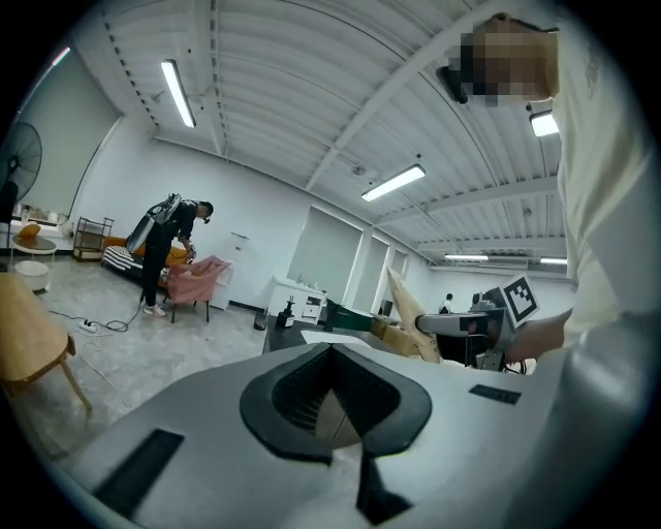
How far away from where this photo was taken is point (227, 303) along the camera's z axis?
8.273ft

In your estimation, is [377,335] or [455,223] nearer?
[455,223]

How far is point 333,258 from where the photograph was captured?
3.700 metres

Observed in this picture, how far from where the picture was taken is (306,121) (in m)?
1.614

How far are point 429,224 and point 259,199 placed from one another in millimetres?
3753

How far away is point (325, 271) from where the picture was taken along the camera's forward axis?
11.930 feet

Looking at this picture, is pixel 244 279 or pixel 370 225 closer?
pixel 244 279

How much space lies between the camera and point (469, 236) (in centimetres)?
287.3

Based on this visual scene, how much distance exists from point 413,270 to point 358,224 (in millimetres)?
2305

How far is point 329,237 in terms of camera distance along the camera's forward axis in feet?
11.930

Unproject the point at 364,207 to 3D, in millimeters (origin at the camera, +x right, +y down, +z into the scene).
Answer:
(768, -1348, 3504)

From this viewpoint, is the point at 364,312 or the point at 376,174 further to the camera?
the point at 364,312

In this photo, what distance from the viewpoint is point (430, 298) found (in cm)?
456.9

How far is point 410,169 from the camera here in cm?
157.1

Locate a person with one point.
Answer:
[163,251]

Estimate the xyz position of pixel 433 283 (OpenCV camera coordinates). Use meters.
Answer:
(3.384, 0.650, 4.615)

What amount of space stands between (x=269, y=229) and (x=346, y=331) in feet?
8.737

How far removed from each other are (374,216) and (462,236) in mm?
2217
